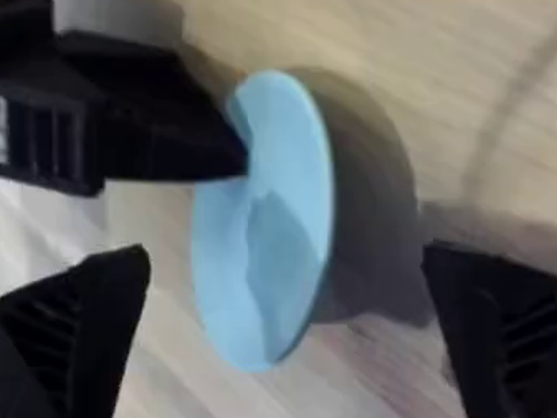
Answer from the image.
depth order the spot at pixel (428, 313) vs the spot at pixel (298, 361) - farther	The spot at pixel (298, 361).
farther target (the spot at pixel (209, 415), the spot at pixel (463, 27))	The spot at pixel (209, 415).
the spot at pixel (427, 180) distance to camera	21.4 centimetres.
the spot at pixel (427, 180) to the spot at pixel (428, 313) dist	5.1 centimetres.
